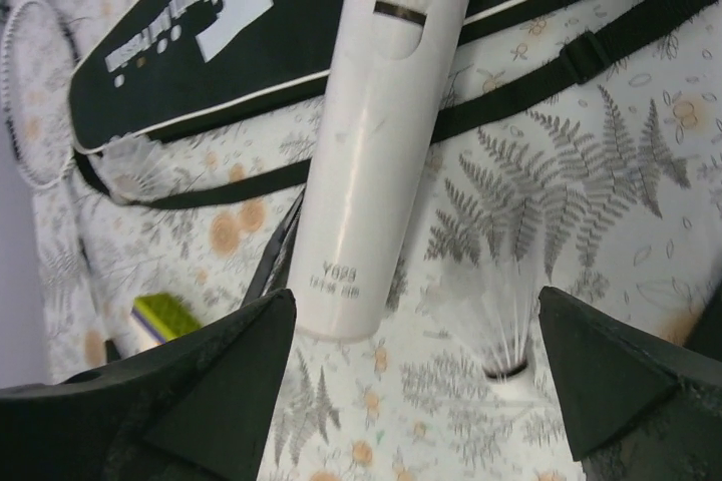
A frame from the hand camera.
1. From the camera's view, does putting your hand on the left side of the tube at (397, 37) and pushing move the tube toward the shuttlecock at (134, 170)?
no
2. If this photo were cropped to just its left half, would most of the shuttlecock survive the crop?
yes
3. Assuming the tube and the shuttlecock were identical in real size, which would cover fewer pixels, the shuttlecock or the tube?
the shuttlecock
